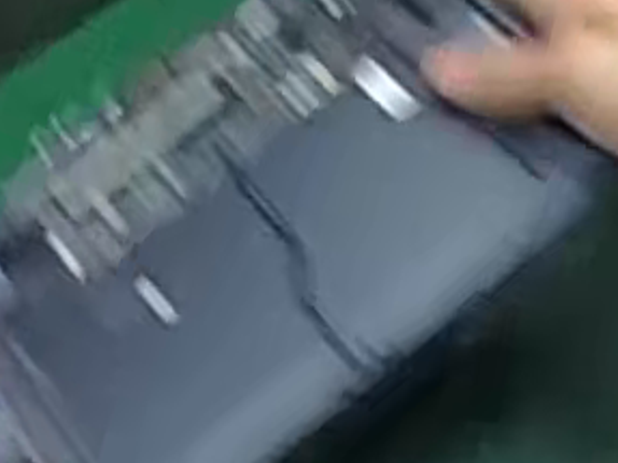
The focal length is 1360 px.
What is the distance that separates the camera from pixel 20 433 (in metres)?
0.471

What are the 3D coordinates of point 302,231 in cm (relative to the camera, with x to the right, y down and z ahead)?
(-0.2, 0.0, 48.0)

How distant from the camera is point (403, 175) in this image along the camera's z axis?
1.550ft

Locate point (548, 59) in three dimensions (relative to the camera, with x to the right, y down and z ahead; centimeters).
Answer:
(7.9, -5.6, 45.6)

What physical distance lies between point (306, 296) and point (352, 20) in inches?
4.30

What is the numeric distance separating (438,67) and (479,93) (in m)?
0.025

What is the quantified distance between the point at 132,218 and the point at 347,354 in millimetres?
105

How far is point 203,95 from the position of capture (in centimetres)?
52.5

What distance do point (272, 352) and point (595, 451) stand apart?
12.2cm

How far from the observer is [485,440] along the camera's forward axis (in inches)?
18.64

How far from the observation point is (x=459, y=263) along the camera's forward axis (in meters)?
0.457

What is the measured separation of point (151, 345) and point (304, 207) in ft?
0.243

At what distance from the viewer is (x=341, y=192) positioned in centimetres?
47.9

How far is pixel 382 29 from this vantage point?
0.505 metres

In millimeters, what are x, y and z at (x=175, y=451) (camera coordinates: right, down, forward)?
(-45, 74, 454)

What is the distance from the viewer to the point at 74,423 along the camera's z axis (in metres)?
0.470

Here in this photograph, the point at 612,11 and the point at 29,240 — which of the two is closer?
the point at 612,11

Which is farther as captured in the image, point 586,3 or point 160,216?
point 160,216

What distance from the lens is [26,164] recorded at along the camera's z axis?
0.527 m

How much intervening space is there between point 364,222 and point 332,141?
3.6 cm

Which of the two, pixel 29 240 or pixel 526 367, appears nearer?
pixel 526 367
